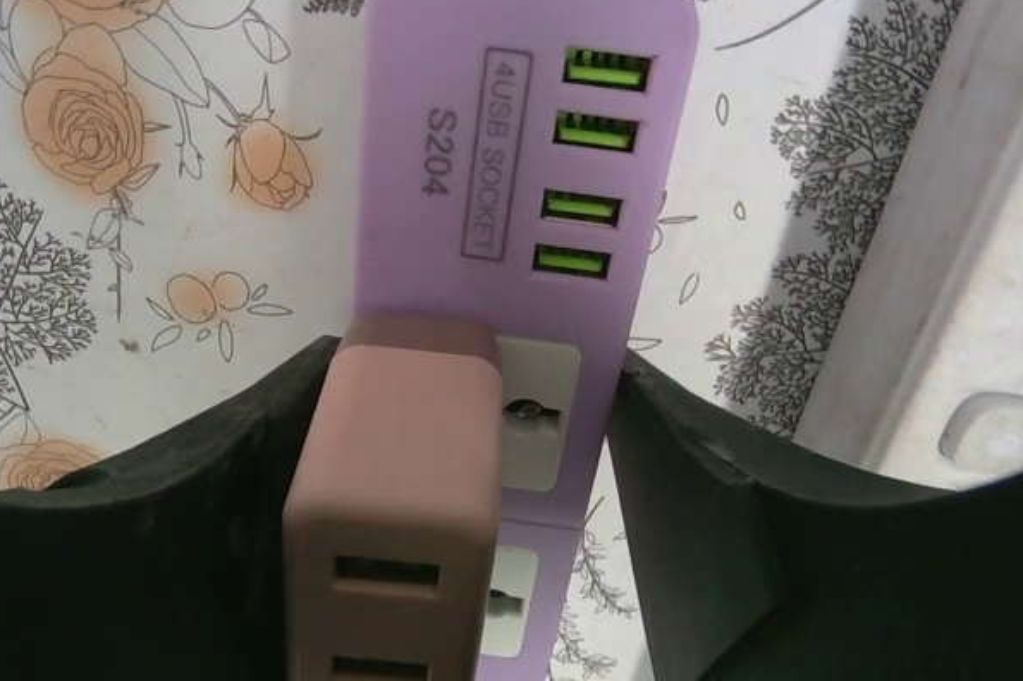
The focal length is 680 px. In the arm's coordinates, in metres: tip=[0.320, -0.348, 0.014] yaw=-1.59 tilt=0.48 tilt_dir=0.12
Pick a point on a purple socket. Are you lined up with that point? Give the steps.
Purple socket: at (509, 79)
Going straight down, the gripper lands at: (473, 354)
Offset right in the image: about 0.008 m
Offset up in the image: about 0.062 m
Image right, in the arm's axes = (cos(yaw), sin(yaw)) = (cos(-1.59), sin(-1.59)) = (-0.019, -1.000)
Image up, in the arm's axes = (-sin(yaw), cos(yaw)) = (1.000, -0.019)
Move = offset right * image right + offset up * image up = 0.008 * (-0.019, -1.000) + 0.062 * (1.000, -0.019) = (0.062, -0.009) m
Target = tip + move = (0.320, -0.348) + (0.062, -0.009) = (0.382, -0.357) m
Distance to move = sqrt(0.062^2 + (-0.009)^2) = 0.063 m
Lined up (within 0.02 m)? 0.063 >= 0.02, so no
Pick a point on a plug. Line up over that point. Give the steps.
Plug: at (398, 492)
Going straight down, the gripper lands at: (473, 354)
Offset right in the image: about -0.002 m
Offset up in the image: about 0.020 m (measured parallel to the ground, though from here the point appears below the landing spot)
Image right, in the arm's axes = (cos(yaw), sin(yaw)) = (cos(-1.59), sin(-1.59)) = (-0.019, -1.000)
Image up, in the arm's axes = (-sin(yaw), cos(yaw)) = (1.000, -0.019)
Move = offset right * image right + offset up * image up = -0.002 * (-0.019, -1.000) + 0.020 * (1.000, -0.019) = (0.020, 0.002) m
Target = tip + move = (0.320, -0.348) + (0.020, 0.002) = (0.340, -0.346) m
Distance to move = sqrt(0.020^2 + 0.002^2) = 0.02010 m
Lined up already (within 0.02 m)? 0.02010 >= 0.02, so no
